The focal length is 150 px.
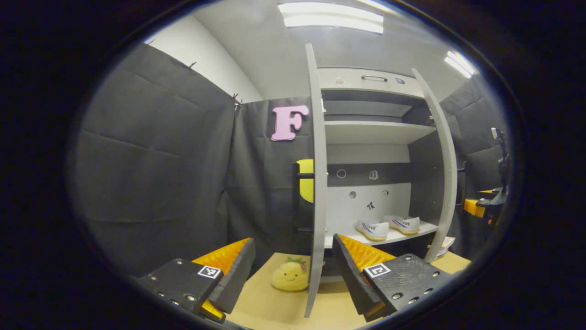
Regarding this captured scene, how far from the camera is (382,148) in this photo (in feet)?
2.19

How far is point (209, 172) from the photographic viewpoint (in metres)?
0.83

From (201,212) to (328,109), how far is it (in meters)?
0.95

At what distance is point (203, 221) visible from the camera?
2.283 ft

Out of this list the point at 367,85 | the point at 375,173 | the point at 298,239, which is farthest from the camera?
the point at 298,239

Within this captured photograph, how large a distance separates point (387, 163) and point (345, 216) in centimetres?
38.4

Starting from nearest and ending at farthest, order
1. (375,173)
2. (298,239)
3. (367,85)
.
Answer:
(367,85)
(375,173)
(298,239)

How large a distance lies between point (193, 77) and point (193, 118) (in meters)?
0.36

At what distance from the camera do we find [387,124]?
1.455 ft

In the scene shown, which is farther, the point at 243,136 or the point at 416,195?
the point at 243,136

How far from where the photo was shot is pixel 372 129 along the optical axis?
0.50 m

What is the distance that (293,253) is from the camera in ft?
2.85

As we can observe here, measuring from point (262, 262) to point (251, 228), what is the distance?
1.044 ft

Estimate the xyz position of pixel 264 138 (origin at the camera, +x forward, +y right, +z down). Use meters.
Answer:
(1.068, -0.211, -0.247)

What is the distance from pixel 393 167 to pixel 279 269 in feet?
2.64

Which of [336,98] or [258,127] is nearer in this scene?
[336,98]

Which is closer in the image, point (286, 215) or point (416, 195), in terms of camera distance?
point (416, 195)

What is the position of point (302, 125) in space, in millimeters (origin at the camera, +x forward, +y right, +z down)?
(1053, 71, -355)

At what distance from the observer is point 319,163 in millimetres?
185

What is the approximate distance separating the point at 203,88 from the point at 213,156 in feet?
1.89

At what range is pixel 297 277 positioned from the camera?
45.9 centimetres

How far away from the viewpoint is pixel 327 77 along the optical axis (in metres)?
0.49

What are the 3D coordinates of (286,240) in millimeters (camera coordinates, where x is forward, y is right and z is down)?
(890, -45, 571)
